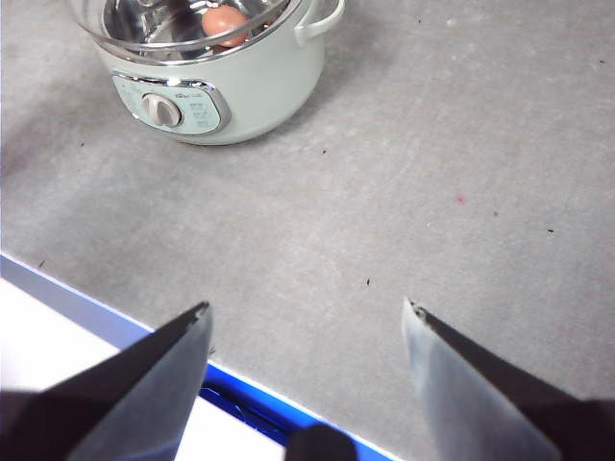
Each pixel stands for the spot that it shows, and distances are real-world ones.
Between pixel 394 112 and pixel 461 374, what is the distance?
446 millimetres

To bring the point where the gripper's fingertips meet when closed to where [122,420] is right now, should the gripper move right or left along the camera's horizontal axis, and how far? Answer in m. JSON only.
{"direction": "left", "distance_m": 0.034}

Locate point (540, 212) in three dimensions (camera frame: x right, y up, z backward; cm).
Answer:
(22.2, 1.6, -43.0)

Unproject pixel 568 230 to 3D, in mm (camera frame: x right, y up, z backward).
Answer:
(243, -2, -418)

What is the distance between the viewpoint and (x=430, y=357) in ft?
0.364

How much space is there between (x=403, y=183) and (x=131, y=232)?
29.6 centimetres

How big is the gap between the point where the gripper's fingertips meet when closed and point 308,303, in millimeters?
283

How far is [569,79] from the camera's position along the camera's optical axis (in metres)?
0.499

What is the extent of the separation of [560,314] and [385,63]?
0.346m

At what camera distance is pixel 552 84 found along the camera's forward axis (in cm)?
49.8

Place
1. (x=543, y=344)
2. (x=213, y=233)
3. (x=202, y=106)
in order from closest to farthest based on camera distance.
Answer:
1. (x=543, y=344)
2. (x=202, y=106)
3. (x=213, y=233)

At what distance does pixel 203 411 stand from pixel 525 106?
18.10 inches

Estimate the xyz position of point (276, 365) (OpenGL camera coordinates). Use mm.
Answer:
(-35, -123, -390)

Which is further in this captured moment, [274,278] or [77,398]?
[274,278]

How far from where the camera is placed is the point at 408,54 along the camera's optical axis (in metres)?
0.543

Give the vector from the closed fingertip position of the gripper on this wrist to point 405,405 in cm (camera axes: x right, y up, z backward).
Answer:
(7.6, -12.3, -23.2)

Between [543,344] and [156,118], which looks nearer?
[543,344]

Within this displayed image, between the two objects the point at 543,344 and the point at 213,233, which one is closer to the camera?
the point at 543,344

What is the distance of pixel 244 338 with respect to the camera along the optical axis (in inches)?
15.91

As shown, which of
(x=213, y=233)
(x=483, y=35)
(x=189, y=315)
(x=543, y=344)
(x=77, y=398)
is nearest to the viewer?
(x=77, y=398)

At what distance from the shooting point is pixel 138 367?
0.284ft

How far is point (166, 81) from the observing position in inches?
15.77

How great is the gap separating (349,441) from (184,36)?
51.6cm

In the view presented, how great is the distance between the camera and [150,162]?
506 millimetres

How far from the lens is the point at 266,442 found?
364 millimetres

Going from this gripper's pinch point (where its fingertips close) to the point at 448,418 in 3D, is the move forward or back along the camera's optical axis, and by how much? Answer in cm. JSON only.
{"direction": "back", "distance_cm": 3.2}

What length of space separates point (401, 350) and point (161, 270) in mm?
249
